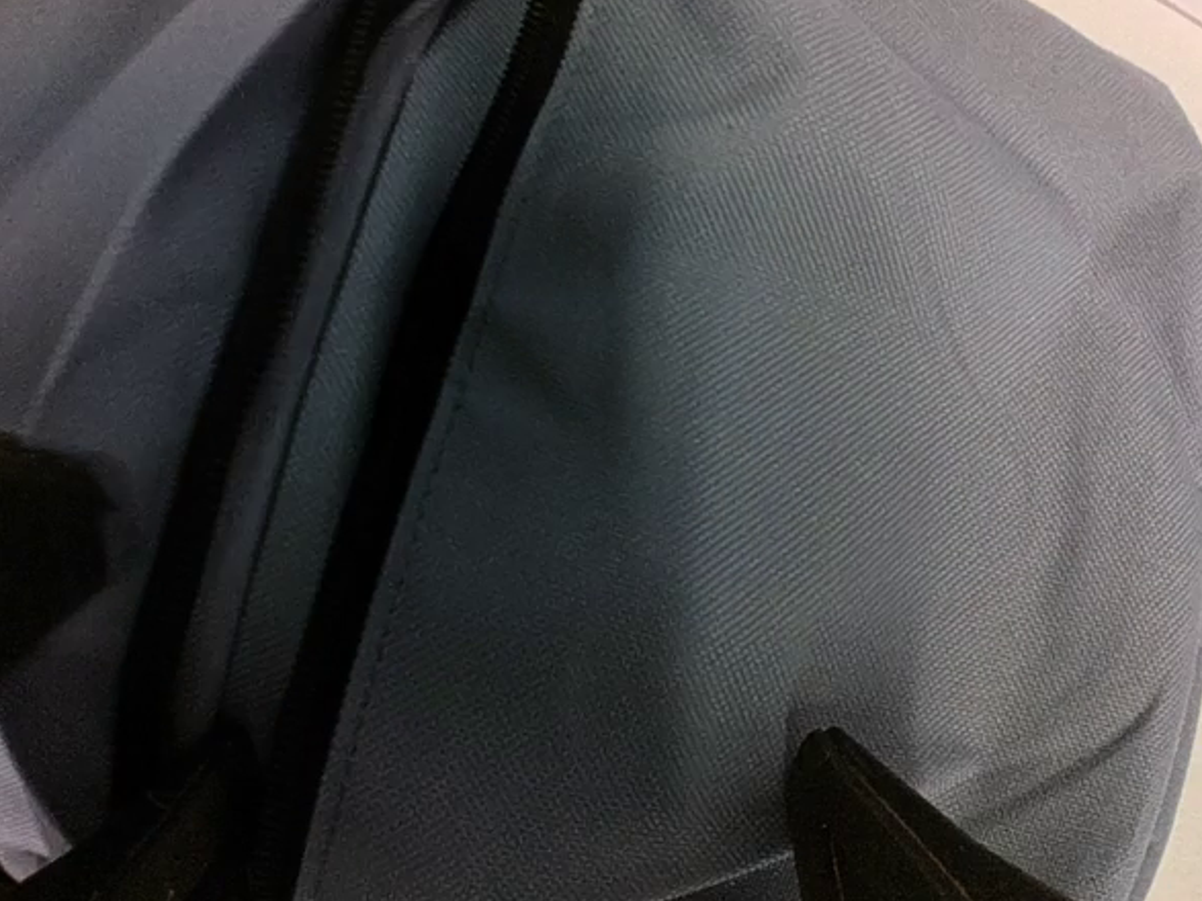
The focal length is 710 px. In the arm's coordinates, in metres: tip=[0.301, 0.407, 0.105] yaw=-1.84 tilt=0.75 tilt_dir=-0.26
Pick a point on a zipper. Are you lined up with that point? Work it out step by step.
Zipper: at (451, 234)
Spot straight below the gripper: (553, 772)
Error right in the image ≈ -0.015 m
Error up in the image ≈ 0.079 m
Image right, in the arm's axes = (cos(yaw), sin(yaw)) = (cos(-1.84), sin(-1.84)) = (-0.266, -0.964)
Image up, in the arm's axes = (-sin(yaw), cos(yaw)) = (0.964, -0.266)
Move = error right · image right + error up · image up = -0.015 · (-0.266, -0.964) + 0.079 · (0.964, -0.266) = (0.080, -0.007) m
New position = tip + move = (0.301, 0.407) + (0.080, -0.007) = (0.381, 0.400) m
Length of the move = √(0.080² + (-0.007)²) = 0.080 m
Lined up (within 0.02 m)? 0.080 ≥ 0.02, so no
